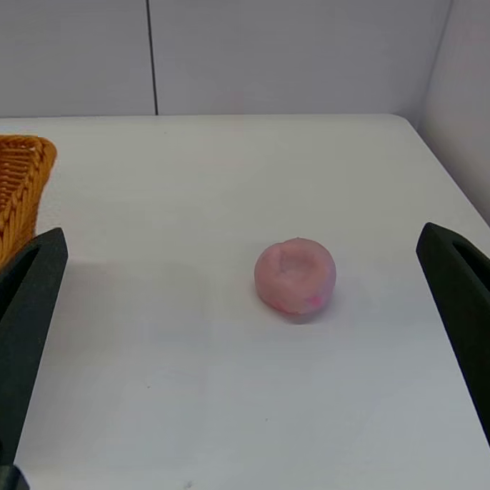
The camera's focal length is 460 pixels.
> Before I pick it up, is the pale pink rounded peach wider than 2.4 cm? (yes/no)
yes
